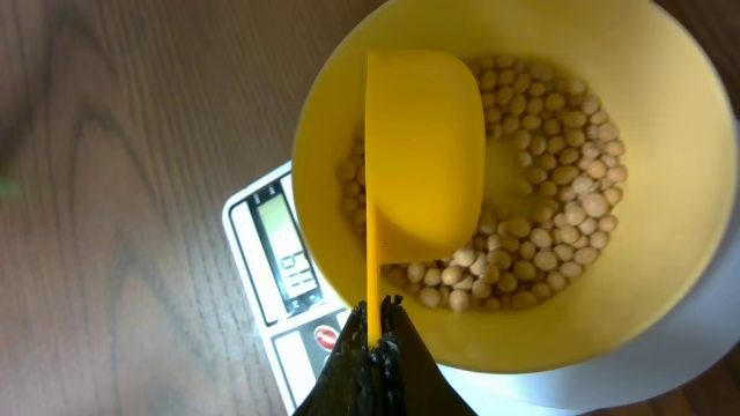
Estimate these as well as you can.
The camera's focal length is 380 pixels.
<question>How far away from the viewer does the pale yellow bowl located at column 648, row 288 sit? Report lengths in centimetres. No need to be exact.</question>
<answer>10 centimetres</answer>
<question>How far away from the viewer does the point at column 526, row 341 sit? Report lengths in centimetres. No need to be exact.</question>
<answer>11 centimetres</answer>
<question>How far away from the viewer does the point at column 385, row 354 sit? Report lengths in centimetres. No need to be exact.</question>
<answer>7 centimetres</answer>
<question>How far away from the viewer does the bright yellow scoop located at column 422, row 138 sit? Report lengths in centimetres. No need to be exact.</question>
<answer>10 centimetres</answer>
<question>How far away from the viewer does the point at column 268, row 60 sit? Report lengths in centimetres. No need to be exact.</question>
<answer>23 centimetres</answer>
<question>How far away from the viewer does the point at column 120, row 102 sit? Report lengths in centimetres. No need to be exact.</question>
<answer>26 centimetres</answer>
